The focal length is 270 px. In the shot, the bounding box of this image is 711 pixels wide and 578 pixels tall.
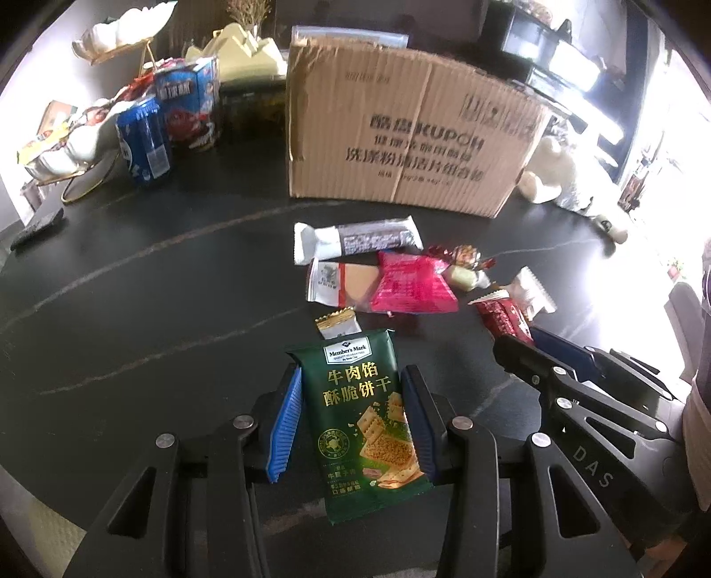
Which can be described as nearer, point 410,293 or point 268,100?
point 410,293

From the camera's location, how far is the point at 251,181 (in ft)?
0.862

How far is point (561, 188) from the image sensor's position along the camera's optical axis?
1.042ft

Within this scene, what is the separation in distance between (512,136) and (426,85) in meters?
0.095

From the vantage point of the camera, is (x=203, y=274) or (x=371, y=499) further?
(x=203, y=274)

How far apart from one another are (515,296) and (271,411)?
0.625 feet

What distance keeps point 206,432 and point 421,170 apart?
0.264 meters

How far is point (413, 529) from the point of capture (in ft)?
0.374

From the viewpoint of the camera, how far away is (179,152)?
28.4 centimetres

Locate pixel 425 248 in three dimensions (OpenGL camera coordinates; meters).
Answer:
(0.065, 0.047, -0.232)

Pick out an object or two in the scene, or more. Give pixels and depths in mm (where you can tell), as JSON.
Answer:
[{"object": "black table", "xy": [133, 311], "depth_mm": 164}, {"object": "dark remote", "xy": [38, 227]}, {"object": "gold stand", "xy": [64, 198]}, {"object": "blue can", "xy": [145, 142], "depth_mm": 203}]

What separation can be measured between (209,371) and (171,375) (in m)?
0.029

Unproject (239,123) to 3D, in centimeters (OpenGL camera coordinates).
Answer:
(-15.8, 24.9, -29.8)

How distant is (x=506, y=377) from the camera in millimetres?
174

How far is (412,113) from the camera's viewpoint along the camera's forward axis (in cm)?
17.4

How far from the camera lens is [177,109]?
230mm

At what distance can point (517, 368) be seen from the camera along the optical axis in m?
0.122

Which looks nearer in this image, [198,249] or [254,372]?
[254,372]
